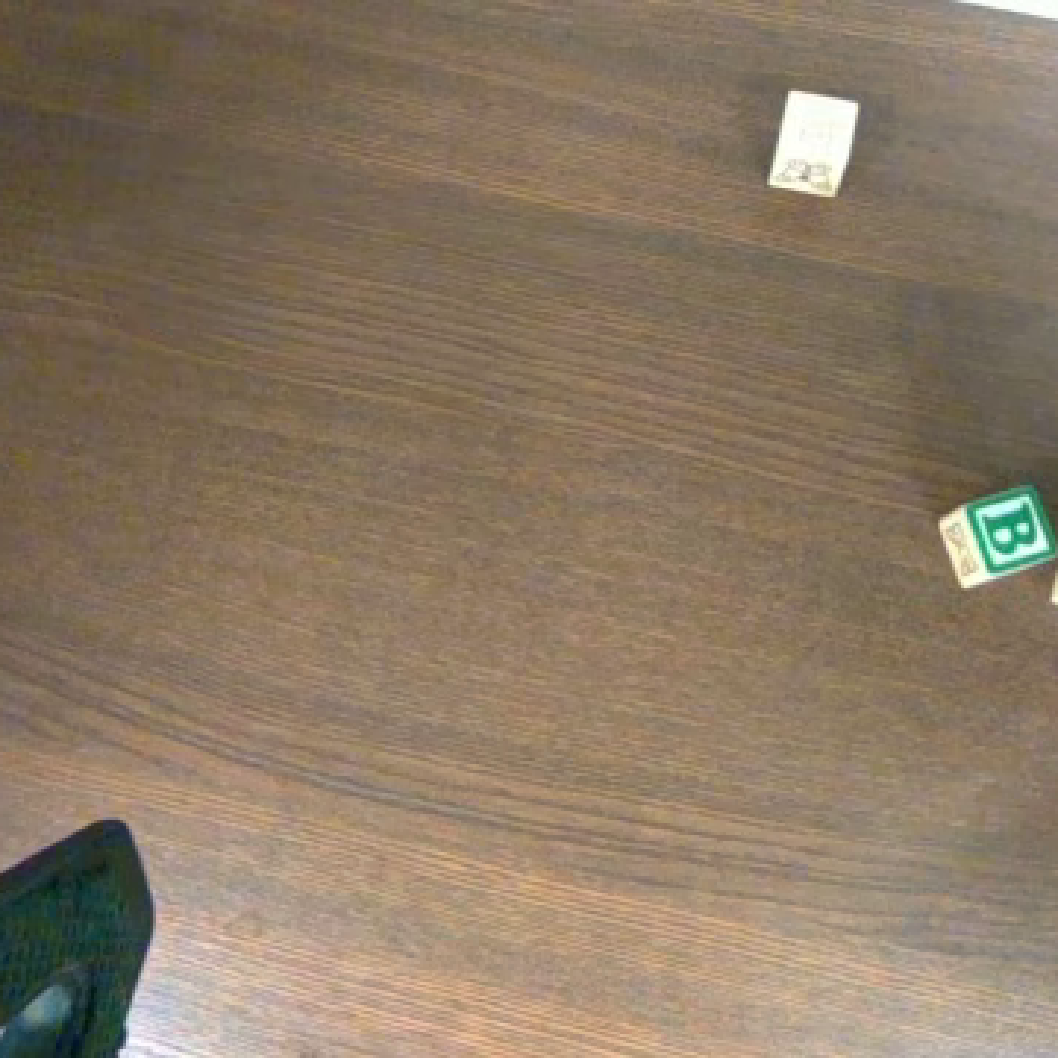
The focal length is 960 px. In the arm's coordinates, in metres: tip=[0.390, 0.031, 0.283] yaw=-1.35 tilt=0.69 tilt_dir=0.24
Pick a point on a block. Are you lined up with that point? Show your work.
Block: pixel (1003, 542)
Spot straight below the gripper: (627, 788)
Offset right in the picture ≈ 0.144 m
Offset up in the picture ≈ 0.095 m
Picture right, in the arm's axes = (cos(yaw), sin(yaw)) = (cos(-1.35), sin(-1.35)) = (0.219, -0.976)
Picture up, in the arm's axes = (-sin(yaw), cos(yaw)) = (0.976, 0.219)
Move = offset right * picture right + offset up * picture up = 0.144 * (0.219, -0.976) + 0.095 * (0.976, 0.219) = (0.124, -0.120) m
Goal = tip + move = (0.390, 0.031) + (0.124, -0.120) = (0.514, -0.089) m
Distance to move = sqrt(0.124^2 + (-0.120)^2) = 0.173 m
Lined up (within 0.02 m)? 0.173 >= 0.02, so no
